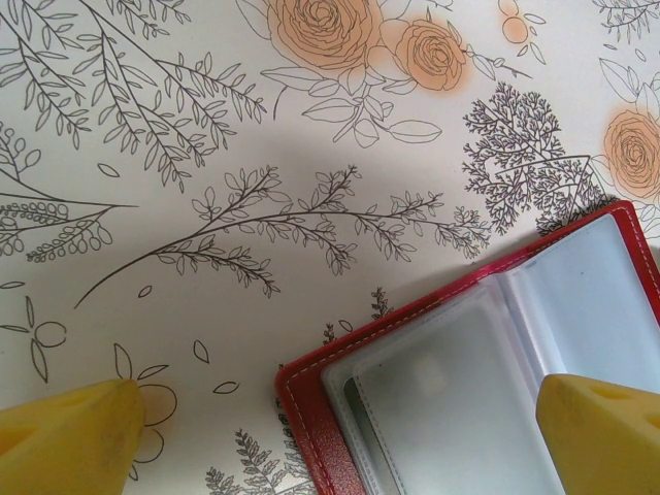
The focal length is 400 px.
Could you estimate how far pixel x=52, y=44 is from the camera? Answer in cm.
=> It's roughly 10.6 centimeters from the lens.
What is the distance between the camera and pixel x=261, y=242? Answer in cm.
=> Close to 11.9 centimeters.
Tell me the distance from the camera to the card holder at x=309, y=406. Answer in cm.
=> Maybe 11.2 centimeters.
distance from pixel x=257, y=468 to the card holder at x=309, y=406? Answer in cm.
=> 2.3 centimeters
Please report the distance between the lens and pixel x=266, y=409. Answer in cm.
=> Pixel x=266, y=409 sits about 11.5 centimeters away.
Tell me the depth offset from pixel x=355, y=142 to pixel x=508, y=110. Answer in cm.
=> About 2.2 centimeters.
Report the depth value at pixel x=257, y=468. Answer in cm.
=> Estimated at 11.2 centimeters.
